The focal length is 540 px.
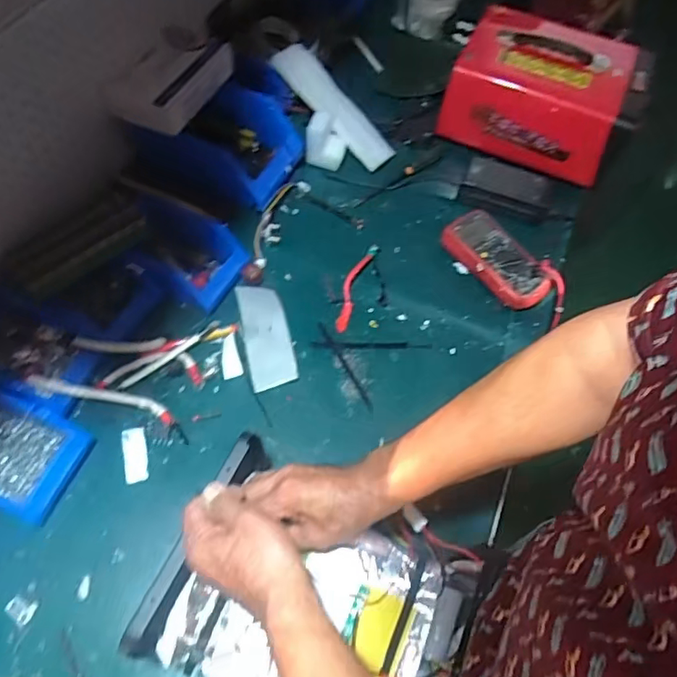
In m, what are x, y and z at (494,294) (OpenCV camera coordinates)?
(0.240, -0.068, 0.838)

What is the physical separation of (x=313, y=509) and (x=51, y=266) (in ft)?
1.573

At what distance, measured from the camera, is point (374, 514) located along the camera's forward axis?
488 mm

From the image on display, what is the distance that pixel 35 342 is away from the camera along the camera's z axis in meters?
0.700

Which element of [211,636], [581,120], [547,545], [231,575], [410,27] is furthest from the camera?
[410,27]

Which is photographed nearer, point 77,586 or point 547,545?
point 547,545

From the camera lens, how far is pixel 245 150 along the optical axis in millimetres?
923

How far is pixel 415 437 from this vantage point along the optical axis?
478 mm

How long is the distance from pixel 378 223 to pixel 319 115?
210 mm

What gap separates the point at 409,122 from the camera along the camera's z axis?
1002mm

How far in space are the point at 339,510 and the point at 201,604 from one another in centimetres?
17.3

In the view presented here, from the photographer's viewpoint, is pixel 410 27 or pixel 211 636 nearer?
pixel 211 636

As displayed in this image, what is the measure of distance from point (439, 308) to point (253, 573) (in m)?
0.536

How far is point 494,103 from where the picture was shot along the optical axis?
0.911 m

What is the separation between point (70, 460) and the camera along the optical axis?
637mm

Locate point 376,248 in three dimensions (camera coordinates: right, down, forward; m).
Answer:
(0.060, -0.146, 0.873)

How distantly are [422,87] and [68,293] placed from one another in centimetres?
77.9

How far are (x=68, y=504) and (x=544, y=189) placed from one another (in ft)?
2.817

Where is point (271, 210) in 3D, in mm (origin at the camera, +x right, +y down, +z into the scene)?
(-110, -207, 864)

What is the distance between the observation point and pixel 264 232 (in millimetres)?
855

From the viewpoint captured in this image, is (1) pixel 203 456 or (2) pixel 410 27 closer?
(1) pixel 203 456

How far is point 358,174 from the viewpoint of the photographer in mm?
951

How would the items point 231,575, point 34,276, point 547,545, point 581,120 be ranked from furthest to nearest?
point 581,120 → point 34,276 → point 231,575 → point 547,545
